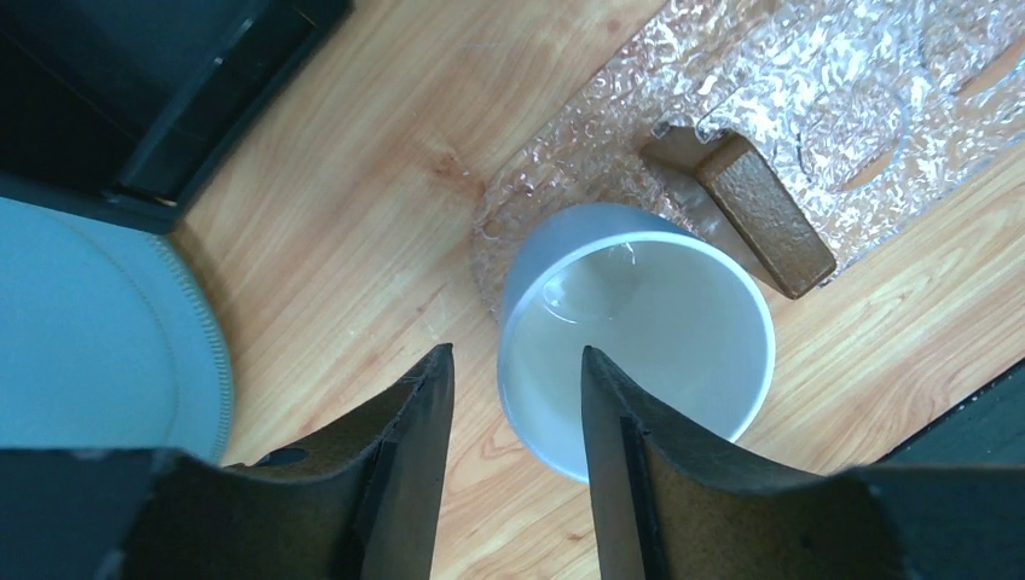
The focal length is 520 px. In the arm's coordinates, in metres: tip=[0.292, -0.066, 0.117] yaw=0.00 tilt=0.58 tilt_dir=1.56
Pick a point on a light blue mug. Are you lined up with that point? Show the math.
Light blue mug: pixel (641, 340)
Where the gripper would land: (517, 356)
Offset right in the image ~ 0.054 m
Offset up in the image ~ -0.025 m, ignoring height (the point only appears above the landing spot because of the viewpoint)
Image right, in the arm's axes = (cos(yaw), sin(yaw)) = (cos(0.00), sin(0.00)) = (1.000, 0.000)
Image up, in the arm's axes = (-sin(yaw), cos(yaw)) = (0.000, 1.000)
Move = offset right * image right + offset up * image up = 0.054 * (1.000, 0.000) + (-0.025) * (0.000, 1.000) = (0.054, -0.025) m
Goal = tip + move = (0.292, -0.066) + (0.054, -0.025) = (0.346, -0.091) m
Length of the move = sqrt(0.054**2 + (-0.025)**2) = 0.060 m
Lined up (within 0.02 m)? 0.060 >= 0.02, so no
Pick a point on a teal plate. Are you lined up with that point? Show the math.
Teal plate: pixel (85, 328)
Where the gripper would land: (517, 356)
Offset right in the image ~ -0.203 m
Offset up in the image ~ -0.029 m, ignoring height (the point only appears above the landing spot because of the viewpoint)
Image right, in the arm's axes = (cos(yaw), sin(yaw)) = (cos(0.00), sin(0.00)) = (1.000, 0.000)
Image up, in the arm's axes = (-sin(yaw), cos(yaw)) = (0.000, 1.000)
Move = offset right * image right + offset up * image up = -0.203 * (1.000, 0.000) + (-0.029) * (0.000, 1.000) = (-0.203, -0.029) m
Goal = tip + move = (0.292, -0.066) + (-0.203, -0.029) = (0.089, -0.095) m
Length of the move = sqrt((-0.203)**2 + (-0.029)**2) = 0.205 m
Lined up (within 0.02 m)? 0.205 >= 0.02, so no
